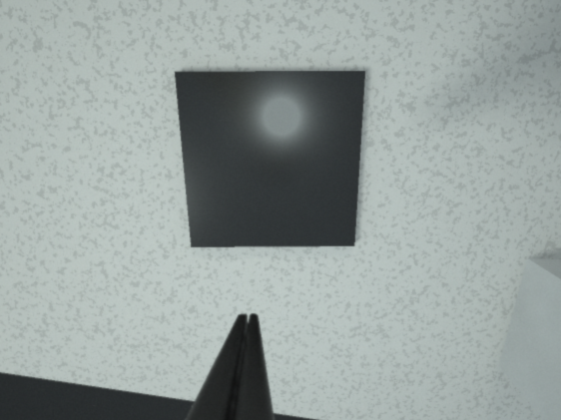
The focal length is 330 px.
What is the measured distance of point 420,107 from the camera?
0.645ft

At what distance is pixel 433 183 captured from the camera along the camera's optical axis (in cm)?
21.1

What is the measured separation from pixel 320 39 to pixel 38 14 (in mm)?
159

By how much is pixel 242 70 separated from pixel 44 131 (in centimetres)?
12.7

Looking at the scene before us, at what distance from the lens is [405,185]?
8.33 inches

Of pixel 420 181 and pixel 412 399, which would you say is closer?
pixel 420 181

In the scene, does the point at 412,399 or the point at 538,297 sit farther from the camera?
the point at 412,399

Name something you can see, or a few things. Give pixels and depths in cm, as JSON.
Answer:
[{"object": "tile", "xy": [271, 157], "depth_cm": 20.1}]

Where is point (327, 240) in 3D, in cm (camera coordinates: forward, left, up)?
(21.7, -3.2, -2.0)

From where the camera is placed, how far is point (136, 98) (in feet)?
0.647

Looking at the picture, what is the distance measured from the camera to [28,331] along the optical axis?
0.815 feet

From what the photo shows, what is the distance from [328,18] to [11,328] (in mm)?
305

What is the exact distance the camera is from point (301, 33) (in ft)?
0.608

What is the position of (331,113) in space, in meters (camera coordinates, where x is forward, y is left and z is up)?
(0.193, -0.030, 0.057)

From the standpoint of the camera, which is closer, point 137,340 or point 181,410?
point 137,340

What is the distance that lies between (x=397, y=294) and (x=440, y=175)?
8.9cm

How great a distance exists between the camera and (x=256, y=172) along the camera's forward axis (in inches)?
8.02

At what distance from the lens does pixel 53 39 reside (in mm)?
188
